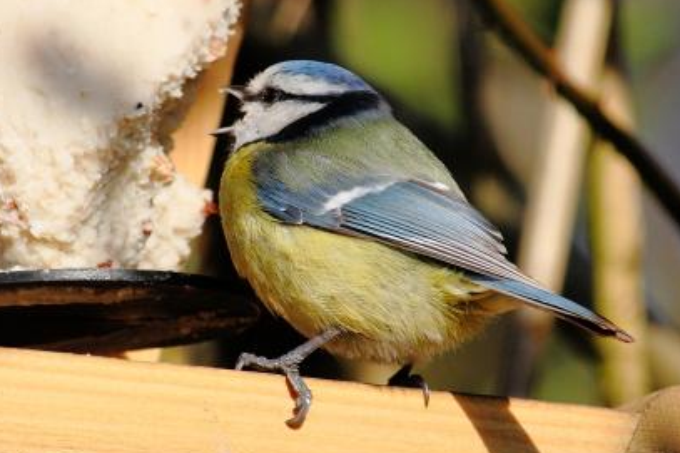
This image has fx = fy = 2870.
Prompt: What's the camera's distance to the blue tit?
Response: 25.8 inches

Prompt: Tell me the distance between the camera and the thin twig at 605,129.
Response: 34.1 inches

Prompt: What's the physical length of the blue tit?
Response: 4.3 inches

